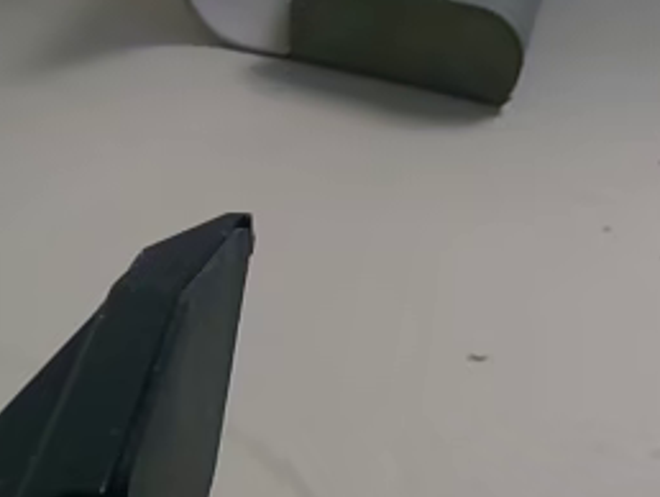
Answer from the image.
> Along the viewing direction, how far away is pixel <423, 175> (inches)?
9.6 inches
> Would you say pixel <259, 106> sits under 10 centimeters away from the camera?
No
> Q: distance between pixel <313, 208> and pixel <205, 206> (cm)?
2.4 centimeters
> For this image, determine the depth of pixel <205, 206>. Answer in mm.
233 millimeters
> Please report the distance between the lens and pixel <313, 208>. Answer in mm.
234 millimeters
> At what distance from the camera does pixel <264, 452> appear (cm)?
19.1 centimeters
